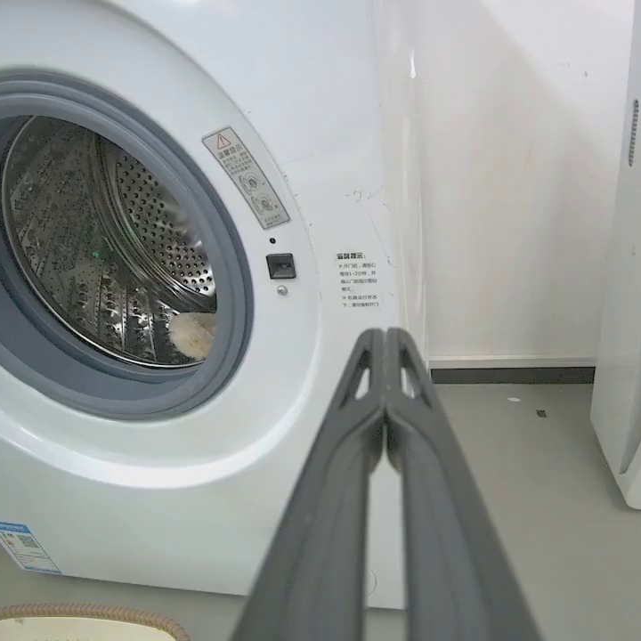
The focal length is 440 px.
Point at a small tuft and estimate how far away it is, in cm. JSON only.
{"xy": [194, 332], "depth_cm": 54.0}
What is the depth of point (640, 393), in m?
0.60
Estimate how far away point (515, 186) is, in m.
0.80
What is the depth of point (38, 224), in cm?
64.7
